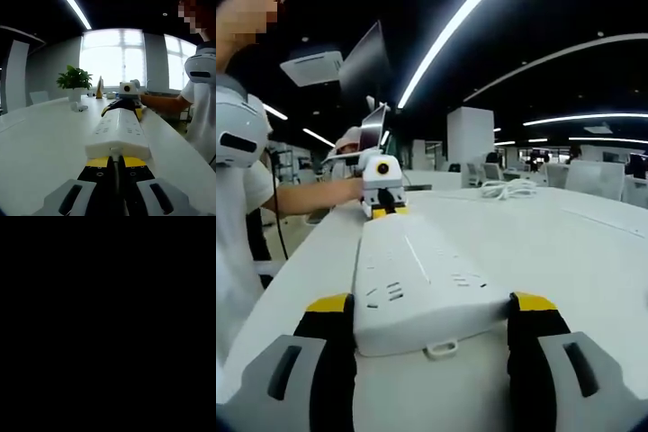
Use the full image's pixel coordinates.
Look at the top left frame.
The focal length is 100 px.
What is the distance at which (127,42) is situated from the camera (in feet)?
7.04

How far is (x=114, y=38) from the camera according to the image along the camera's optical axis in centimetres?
215.2

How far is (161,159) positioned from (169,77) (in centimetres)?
267.7

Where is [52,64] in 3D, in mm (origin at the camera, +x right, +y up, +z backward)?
(-1713, 1366, -2377)

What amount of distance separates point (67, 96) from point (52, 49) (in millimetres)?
1731

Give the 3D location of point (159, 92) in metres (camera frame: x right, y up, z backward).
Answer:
(1.326, 0.402, -2.180)

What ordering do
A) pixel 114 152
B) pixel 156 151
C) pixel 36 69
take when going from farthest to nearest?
pixel 36 69 > pixel 156 151 > pixel 114 152

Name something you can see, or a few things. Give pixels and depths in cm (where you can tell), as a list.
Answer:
- potted plant (74, 83): 84.4 cm
- white desk (33, 144)
- white headset (206, 67)
- long white power strip (120, 131): 13.4 cm
- small white charger (78, 107)

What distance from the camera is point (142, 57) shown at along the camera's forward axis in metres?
2.18

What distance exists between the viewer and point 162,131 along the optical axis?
0.21 m

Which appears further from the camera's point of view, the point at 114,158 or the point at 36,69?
the point at 36,69

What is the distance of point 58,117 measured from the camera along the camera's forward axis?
36.7 centimetres

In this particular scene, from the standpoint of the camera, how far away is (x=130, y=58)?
223.5 cm

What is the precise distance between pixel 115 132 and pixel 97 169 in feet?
0.20

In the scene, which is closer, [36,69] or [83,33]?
[83,33]

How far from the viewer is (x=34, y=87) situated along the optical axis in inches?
102.08

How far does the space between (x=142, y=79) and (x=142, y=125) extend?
7.658 ft

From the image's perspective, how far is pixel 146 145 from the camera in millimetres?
108
